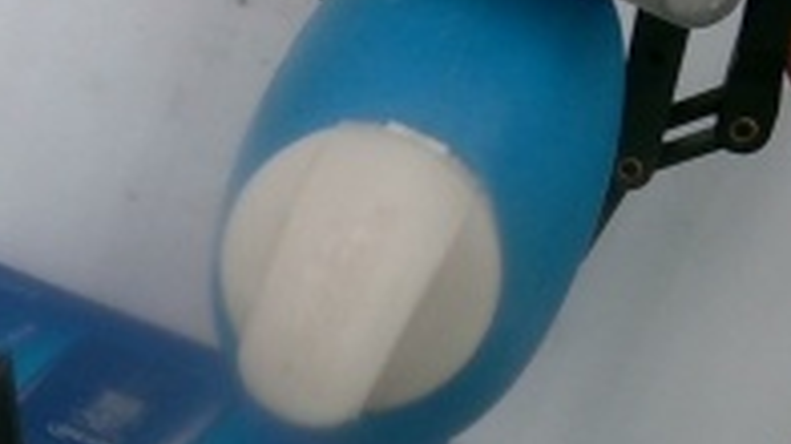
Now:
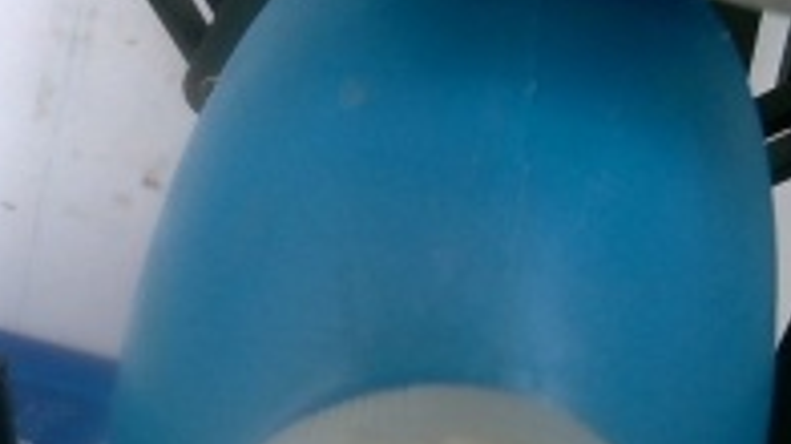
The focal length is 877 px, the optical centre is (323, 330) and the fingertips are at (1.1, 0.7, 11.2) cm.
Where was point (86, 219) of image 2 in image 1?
[198, 214]
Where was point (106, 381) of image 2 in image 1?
[207, 361]
